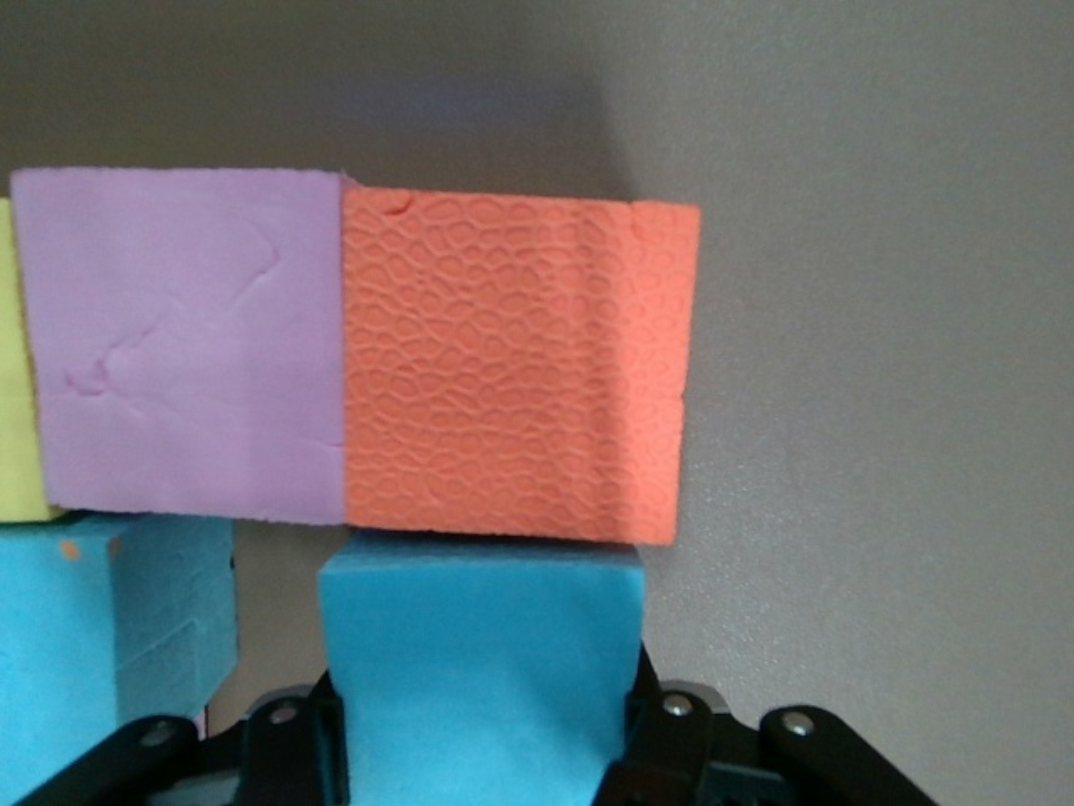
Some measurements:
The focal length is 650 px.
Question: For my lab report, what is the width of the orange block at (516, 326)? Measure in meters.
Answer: Close to 0.058 m.

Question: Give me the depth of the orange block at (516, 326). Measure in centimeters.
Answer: I'd say 10.9 cm.

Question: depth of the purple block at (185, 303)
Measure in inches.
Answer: Roughly 4.5 in from the viewpoint.

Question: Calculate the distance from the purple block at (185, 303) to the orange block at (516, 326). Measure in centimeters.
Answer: roughly 5.9 cm

